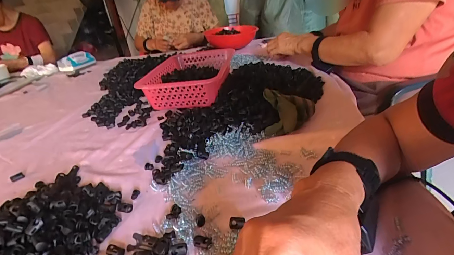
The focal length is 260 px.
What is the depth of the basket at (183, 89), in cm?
74.4
